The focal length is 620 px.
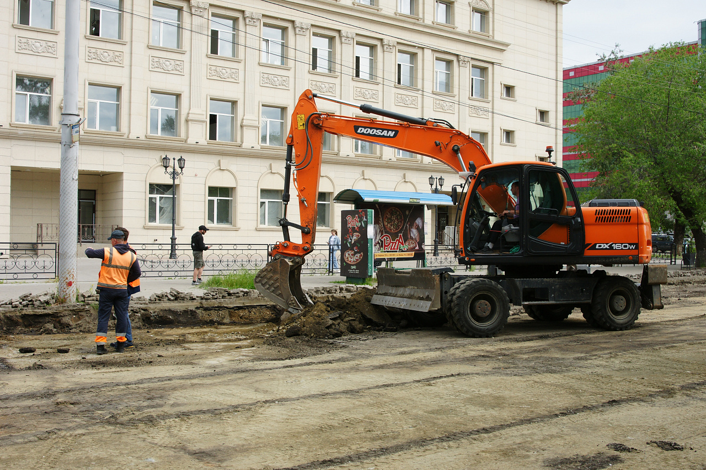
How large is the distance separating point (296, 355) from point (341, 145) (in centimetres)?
2826

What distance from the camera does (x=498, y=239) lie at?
1065 centimetres

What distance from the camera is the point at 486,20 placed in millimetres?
41781

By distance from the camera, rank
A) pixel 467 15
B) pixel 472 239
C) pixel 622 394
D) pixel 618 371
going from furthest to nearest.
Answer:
pixel 467 15
pixel 472 239
pixel 618 371
pixel 622 394

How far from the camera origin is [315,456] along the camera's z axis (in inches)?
183

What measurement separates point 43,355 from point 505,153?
3759cm

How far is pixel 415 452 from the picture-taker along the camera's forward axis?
476cm

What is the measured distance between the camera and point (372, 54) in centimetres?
3719

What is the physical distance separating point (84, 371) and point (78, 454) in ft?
10.4

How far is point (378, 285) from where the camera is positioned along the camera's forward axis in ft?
37.8

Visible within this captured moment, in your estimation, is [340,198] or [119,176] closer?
[340,198]

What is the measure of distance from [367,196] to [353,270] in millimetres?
3255

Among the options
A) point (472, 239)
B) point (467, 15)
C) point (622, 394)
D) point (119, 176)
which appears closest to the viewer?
point (622, 394)

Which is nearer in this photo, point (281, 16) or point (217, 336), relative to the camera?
point (217, 336)

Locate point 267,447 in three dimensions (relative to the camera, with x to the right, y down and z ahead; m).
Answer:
(-0.67, 1.67, 4.82)

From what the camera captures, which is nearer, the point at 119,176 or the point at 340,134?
the point at 340,134

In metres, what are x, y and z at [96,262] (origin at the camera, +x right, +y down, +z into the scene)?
(-10.70, 1.15, 25.70)

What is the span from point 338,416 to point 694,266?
29619mm

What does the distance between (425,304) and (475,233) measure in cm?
154

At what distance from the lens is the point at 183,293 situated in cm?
1367

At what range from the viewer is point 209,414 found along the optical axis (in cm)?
571

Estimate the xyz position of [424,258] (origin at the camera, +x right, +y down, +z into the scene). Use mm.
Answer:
(2636, 875, 22719)

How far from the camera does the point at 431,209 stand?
4078 centimetres
